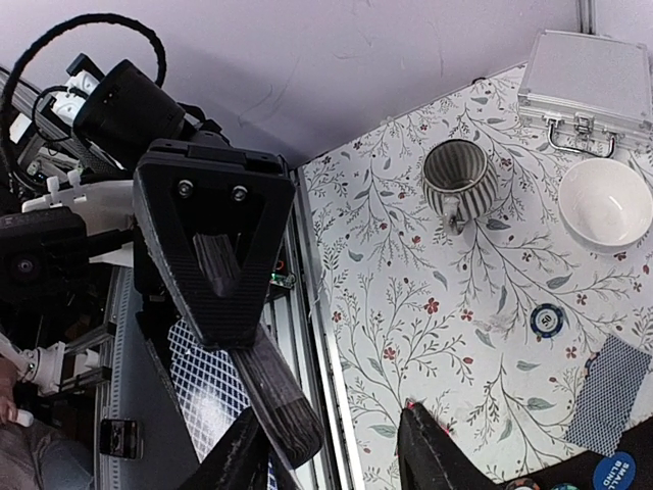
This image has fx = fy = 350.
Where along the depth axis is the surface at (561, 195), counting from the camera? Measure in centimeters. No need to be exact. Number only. 33
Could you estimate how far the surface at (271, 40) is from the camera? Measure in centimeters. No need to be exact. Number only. 51
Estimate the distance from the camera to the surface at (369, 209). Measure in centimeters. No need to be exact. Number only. 52
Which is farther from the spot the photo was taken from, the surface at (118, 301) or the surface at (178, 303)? surface at (118, 301)
